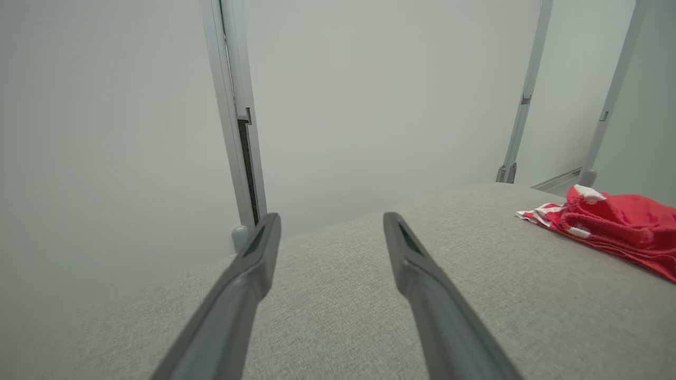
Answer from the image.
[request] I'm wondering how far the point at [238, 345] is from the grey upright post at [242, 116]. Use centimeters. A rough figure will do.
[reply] I'd say 55 centimeters.
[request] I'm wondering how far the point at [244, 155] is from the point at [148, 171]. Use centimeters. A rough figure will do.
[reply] I'd say 19 centimeters.
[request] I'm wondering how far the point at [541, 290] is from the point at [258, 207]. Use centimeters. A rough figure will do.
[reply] I'd say 56 centimeters.
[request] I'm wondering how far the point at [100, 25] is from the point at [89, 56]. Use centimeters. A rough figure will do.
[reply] I'd say 5 centimeters.
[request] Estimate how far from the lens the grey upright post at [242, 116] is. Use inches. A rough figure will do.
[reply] It's roughly 21 inches from the lens.
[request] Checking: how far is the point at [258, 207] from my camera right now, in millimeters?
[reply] It's about 633 millimeters away.
